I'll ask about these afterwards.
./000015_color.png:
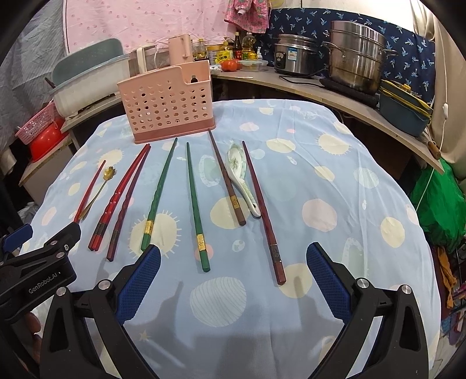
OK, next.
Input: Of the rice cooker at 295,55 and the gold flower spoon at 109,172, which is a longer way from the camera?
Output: rice cooker
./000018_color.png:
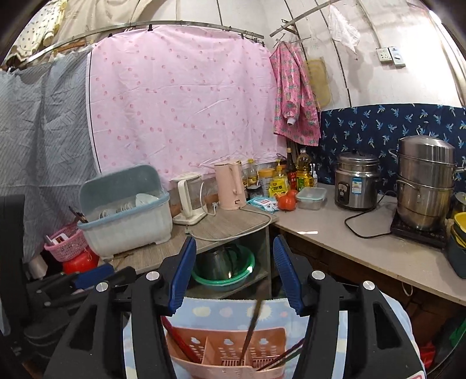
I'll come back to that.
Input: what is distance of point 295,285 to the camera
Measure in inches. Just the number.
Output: 2.9
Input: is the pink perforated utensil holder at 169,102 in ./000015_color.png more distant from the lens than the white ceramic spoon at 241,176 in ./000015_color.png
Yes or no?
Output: yes
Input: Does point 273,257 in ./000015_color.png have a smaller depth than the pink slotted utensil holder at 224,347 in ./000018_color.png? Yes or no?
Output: yes
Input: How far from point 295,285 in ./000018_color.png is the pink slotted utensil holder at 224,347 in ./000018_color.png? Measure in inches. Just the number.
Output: 11.0
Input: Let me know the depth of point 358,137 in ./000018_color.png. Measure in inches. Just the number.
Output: 32.5
